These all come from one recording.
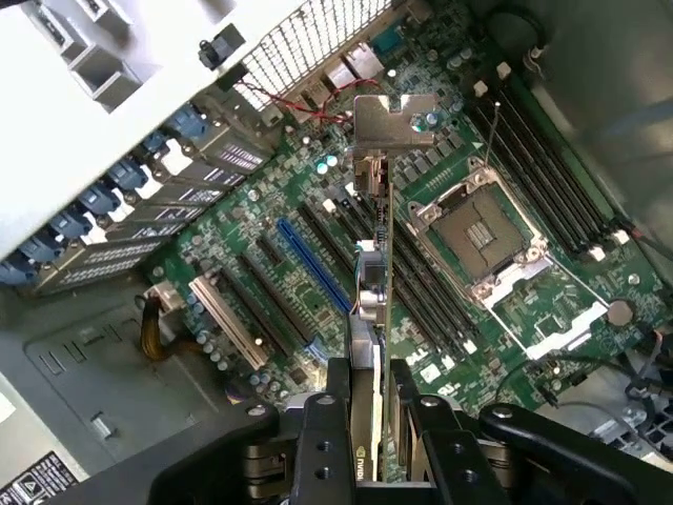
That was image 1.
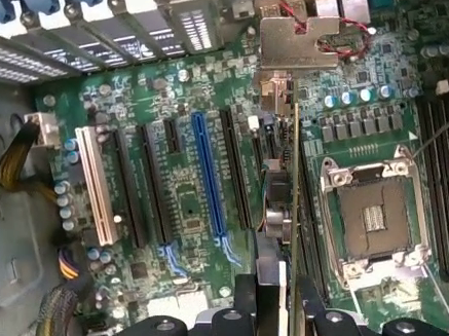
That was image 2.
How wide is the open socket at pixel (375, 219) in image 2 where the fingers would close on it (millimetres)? 76 millimeters
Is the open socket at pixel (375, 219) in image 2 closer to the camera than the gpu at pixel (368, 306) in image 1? no
